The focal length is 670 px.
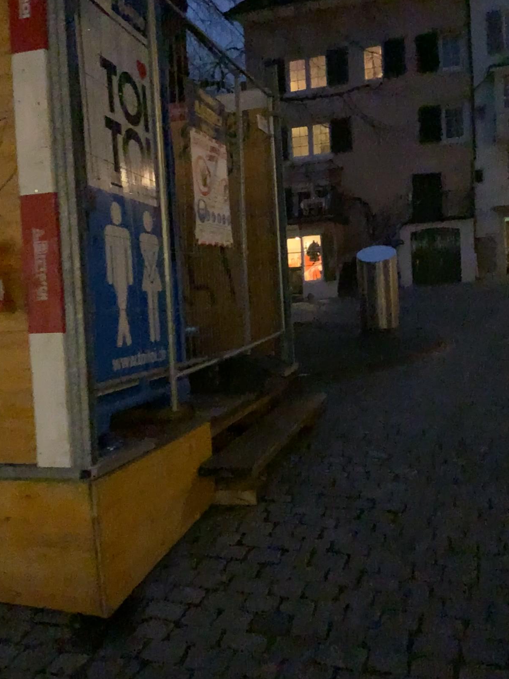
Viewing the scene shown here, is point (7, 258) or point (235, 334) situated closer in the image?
point (7, 258)

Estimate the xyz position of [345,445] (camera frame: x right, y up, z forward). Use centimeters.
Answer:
(59, -68, 430)

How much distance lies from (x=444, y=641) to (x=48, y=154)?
2171 mm

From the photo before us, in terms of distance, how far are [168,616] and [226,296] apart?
6.94 ft

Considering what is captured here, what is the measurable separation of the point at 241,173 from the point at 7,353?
7.65 feet

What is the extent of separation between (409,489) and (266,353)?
5.21ft

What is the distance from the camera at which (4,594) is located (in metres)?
2.58

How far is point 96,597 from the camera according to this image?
8.15 feet

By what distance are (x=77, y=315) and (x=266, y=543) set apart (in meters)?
1.34

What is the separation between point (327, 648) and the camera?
2.24m

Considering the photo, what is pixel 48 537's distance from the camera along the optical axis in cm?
249

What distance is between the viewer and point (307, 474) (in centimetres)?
384

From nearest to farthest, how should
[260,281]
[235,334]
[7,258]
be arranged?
[7,258] → [235,334] → [260,281]

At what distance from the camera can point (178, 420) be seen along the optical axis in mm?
3417

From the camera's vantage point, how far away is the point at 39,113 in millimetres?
2397

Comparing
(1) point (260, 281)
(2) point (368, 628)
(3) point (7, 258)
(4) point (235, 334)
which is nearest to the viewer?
(2) point (368, 628)

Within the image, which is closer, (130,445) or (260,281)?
(130,445)

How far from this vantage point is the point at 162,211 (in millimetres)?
3251

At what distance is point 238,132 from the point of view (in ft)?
14.1

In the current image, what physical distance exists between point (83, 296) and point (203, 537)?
4.28 ft

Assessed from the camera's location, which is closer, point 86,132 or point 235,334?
point 86,132

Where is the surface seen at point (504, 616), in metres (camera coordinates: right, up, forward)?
(0.88, -0.98, 2.38)

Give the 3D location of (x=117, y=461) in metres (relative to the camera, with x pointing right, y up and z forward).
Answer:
(-0.52, -0.47, 2.58)
